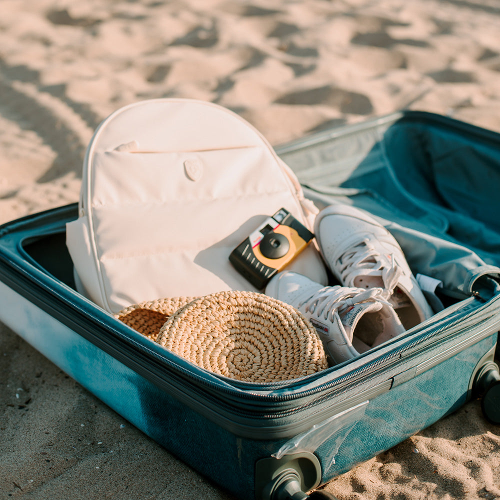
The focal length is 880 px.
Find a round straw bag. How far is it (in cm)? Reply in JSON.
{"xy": [240, 336], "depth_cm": 101.4}
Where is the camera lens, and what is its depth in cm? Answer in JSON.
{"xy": [274, 245], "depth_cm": 117.0}
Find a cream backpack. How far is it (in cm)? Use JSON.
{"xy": [176, 202], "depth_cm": 116.7}
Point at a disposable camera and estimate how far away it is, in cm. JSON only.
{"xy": [270, 247], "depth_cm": 116.7}
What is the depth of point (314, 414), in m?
0.891
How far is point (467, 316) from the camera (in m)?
0.983
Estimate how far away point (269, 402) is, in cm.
86.3
